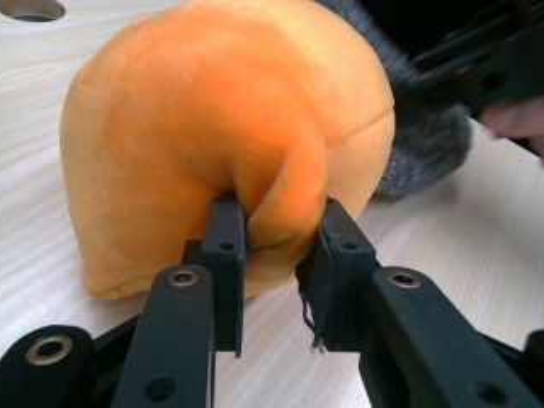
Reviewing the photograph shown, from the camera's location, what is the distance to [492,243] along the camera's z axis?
0.832ft

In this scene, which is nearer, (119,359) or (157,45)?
(119,359)

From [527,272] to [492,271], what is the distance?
0.028 m

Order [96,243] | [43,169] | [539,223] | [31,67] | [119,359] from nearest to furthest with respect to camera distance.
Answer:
[119,359] < [96,243] < [43,169] < [31,67] < [539,223]

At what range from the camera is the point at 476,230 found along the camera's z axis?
0.258m

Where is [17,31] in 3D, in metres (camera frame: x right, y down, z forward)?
(-0.185, -0.126, 0.251)

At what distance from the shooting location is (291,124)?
85 mm

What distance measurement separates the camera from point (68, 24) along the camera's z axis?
0.909 ft

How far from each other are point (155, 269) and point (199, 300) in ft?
0.200

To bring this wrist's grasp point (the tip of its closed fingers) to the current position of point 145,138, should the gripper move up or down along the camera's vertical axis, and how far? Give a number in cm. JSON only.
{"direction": "up", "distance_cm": 2.4}

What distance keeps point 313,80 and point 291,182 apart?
1.05 inches

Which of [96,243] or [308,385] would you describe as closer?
[96,243]

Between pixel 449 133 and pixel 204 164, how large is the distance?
17.9cm

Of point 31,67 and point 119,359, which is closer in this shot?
point 119,359

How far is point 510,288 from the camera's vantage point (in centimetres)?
23.0

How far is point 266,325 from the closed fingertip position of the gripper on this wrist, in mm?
69

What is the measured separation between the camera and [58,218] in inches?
6.51

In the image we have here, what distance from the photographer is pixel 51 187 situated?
175 mm

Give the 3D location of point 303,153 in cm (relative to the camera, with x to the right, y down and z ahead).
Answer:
(0.7, -1.1, 8.5)

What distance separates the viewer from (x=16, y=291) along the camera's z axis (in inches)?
5.44

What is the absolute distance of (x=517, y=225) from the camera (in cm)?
27.7

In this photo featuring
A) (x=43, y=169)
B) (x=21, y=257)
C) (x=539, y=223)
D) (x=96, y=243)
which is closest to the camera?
(x=96, y=243)

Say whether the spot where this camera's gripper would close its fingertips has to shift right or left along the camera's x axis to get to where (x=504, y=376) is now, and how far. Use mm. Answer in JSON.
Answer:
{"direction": "right", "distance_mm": 30}

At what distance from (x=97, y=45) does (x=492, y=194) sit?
0.321m

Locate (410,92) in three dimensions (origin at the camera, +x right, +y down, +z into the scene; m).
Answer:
(0.067, -0.054, 0.185)

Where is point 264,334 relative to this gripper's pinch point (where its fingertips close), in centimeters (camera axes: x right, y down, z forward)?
(-0.3, 4.9, 4.8)

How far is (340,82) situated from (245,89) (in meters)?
0.032
